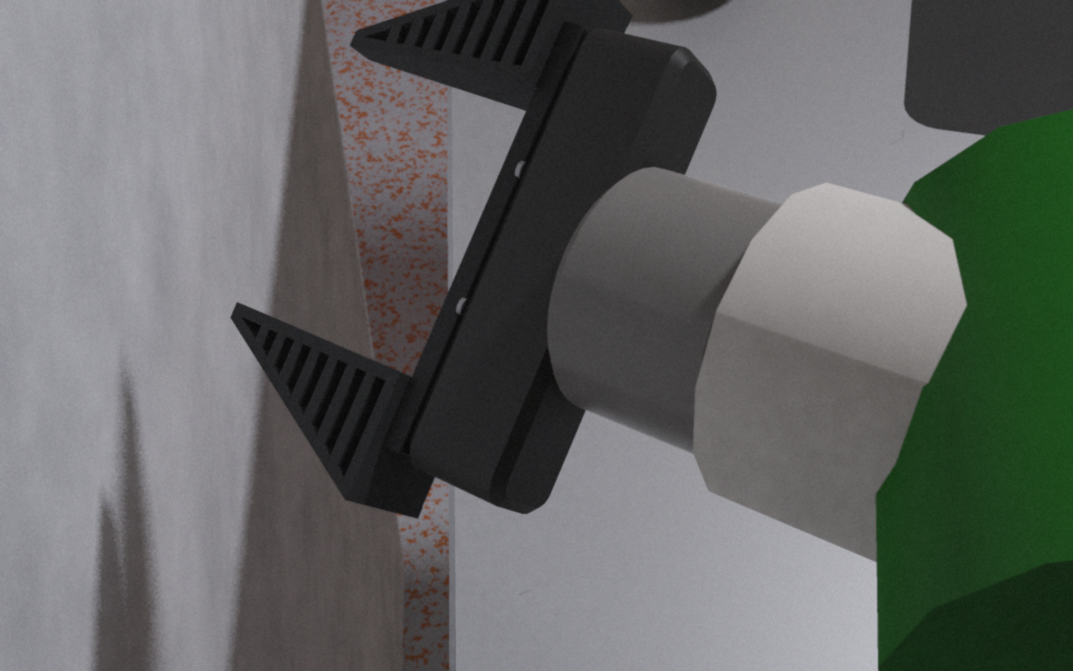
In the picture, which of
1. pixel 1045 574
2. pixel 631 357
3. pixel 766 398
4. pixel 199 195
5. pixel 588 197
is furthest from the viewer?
pixel 199 195

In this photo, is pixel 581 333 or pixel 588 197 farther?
pixel 588 197

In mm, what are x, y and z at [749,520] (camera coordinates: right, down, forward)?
(66, 57, 424)

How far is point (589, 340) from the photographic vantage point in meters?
0.278

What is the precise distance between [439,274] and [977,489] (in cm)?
155.0

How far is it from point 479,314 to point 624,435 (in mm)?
152

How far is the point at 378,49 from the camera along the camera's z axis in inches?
13.72

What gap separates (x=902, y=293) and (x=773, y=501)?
0.048 meters

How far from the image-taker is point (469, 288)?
12.23 inches

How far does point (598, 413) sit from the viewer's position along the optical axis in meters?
0.297

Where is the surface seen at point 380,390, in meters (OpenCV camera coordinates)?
(-0.036, 0.013, 0.316)

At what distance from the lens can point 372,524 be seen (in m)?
1.130

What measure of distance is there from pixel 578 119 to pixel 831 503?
0.351 ft

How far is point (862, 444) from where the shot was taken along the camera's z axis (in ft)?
0.784

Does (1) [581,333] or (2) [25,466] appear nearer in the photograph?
(1) [581,333]

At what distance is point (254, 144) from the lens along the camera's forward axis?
641mm

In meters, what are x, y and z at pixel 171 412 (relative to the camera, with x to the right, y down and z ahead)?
(-0.123, 0.026, 0.461)

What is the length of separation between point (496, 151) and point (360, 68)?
154.4 centimetres

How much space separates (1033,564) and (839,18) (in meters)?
0.446

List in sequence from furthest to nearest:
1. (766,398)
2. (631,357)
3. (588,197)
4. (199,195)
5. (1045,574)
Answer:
(199,195) > (588,197) > (631,357) > (766,398) > (1045,574)

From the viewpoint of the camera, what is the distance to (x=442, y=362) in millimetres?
310

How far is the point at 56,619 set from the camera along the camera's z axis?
337 millimetres
